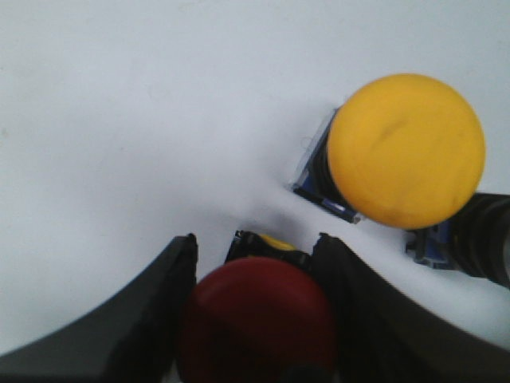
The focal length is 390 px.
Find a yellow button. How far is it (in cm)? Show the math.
Position in the image: (406, 144)
Edge pixels: (352, 96), (462, 206)
Span in pixels = √((462 − 352)² + (206 − 96)²) = 156 px
Actual span ≈ 3.8 cm
Depth = focal length × actual span / span in pixels = 390 × 3.8 / 156 = 9.5 cm
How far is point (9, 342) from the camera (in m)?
0.16
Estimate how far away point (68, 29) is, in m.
0.17
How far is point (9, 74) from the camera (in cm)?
16.8
